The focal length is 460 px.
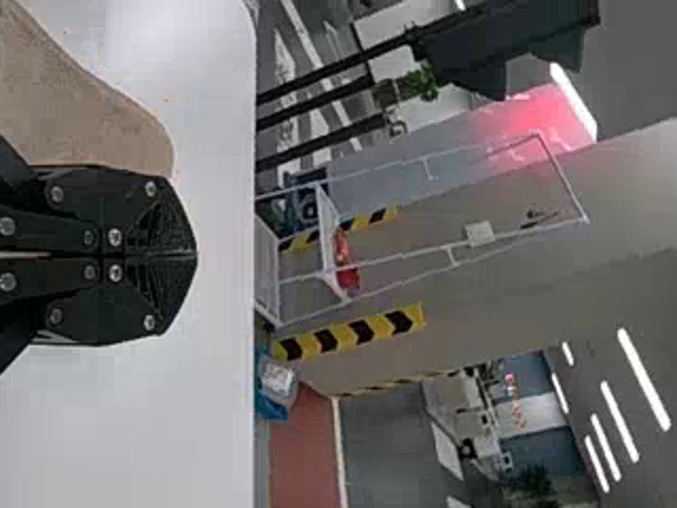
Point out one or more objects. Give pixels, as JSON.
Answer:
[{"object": "towel", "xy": [75, 104]}]

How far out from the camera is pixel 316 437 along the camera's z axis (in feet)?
9.09

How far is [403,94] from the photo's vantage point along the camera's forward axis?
29.369 feet

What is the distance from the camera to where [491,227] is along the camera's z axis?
2.24m

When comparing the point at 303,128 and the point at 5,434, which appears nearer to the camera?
the point at 5,434

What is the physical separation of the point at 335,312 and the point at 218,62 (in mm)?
1733

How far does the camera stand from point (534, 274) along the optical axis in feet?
6.64

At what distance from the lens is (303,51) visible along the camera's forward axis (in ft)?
15.48

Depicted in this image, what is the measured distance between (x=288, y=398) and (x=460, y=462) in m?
6.93

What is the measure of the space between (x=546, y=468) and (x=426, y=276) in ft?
41.41

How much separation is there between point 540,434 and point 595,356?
5835 millimetres

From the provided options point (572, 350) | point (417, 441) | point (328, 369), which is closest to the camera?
point (328, 369)

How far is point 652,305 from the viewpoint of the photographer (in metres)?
2.28

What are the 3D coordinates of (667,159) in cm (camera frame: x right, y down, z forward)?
(150.9, -43.2, 205.0)

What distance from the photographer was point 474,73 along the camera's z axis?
2.03 m

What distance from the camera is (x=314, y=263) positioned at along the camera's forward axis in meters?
2.53

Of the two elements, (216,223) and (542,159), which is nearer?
(216,223)

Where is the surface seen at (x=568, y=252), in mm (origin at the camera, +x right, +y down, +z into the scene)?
(1021, -5, 2012)
